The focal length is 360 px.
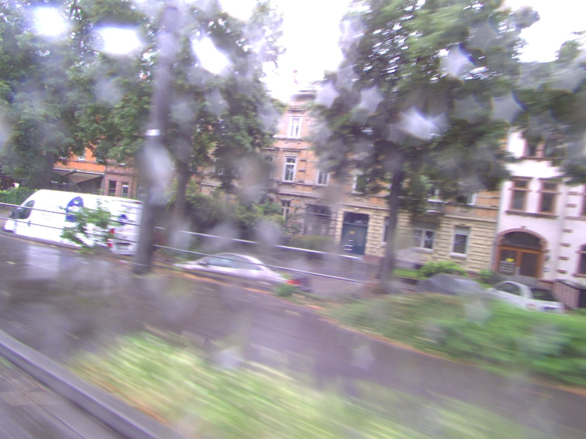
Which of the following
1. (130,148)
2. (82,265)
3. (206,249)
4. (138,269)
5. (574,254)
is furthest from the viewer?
(574,254)

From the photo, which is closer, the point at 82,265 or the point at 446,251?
the point at 82,265

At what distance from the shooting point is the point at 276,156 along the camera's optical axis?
31467 mm

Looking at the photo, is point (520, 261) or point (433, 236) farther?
point (433, 236)

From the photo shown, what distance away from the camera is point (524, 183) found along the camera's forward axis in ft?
80.0

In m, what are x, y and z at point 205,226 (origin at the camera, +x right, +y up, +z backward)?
(-6.18, -0.46, -25.70)

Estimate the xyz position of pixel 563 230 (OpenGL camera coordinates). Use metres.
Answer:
(17.83, -0.67, -23.25)

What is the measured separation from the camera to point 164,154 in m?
7.39

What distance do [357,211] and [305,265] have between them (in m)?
8.23

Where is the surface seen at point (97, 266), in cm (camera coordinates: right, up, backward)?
(-413, -97, -775)

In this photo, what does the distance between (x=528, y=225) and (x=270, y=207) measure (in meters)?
18.1

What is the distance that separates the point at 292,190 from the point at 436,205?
1163 cm

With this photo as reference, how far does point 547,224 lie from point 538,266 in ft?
9.14

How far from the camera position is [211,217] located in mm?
25515

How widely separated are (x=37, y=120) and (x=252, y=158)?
10600mm

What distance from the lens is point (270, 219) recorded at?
26.5 meters

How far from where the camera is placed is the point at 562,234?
2326cm

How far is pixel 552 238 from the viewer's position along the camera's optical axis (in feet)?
77.0

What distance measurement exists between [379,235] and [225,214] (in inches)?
469

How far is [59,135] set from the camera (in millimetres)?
19257

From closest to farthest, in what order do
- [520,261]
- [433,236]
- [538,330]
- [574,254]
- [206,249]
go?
1. [538,330]
2. [206,249]
3. [574,254]
4. [520,261]
5. [433,236]

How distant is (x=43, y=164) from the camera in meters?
19.6
